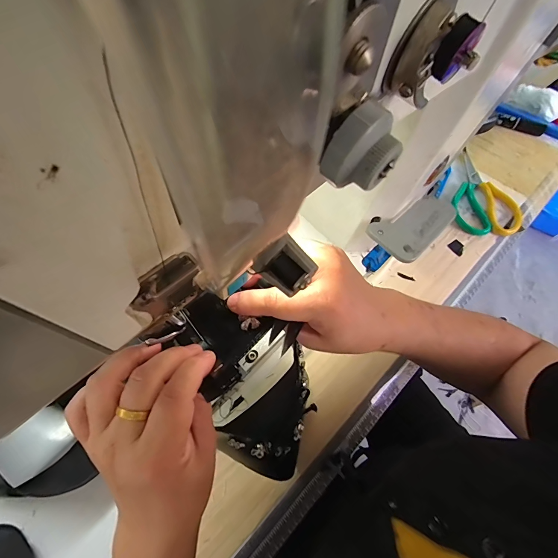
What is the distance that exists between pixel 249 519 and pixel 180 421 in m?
0.244

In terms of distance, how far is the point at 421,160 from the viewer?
0.314 metres

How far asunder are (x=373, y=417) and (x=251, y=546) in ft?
0.631

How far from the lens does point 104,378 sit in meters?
0.194

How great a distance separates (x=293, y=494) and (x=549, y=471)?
0.396 metres

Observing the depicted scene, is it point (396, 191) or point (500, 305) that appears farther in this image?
point (500, 305)

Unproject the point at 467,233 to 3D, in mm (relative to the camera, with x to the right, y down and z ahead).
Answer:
(294, -70, 504)

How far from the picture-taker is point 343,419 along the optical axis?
385mm

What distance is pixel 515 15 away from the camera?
18.6cm

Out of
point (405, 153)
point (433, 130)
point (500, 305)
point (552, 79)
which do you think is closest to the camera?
point (433, 130)

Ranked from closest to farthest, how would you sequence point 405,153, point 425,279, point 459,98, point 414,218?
point 459,98, point 405,153, point 414,218, point 425,279

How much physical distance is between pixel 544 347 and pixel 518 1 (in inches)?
11.38

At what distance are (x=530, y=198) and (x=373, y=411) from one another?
441 millimetres

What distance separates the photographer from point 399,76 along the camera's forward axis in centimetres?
12.6

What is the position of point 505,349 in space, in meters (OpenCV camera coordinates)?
(0.212, 0.066, 0.303)

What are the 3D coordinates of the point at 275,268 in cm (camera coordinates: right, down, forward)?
(-0.1, -0.4, 13.5)

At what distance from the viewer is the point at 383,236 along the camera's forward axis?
0.396 m

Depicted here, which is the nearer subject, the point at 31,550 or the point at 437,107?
the point at 437,107

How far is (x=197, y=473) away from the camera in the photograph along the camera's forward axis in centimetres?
19.4

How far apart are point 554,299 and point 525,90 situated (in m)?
0.961

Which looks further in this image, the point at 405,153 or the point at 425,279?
the point at 425,279

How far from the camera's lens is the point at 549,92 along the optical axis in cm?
58.3

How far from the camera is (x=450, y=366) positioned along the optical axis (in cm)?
29.0
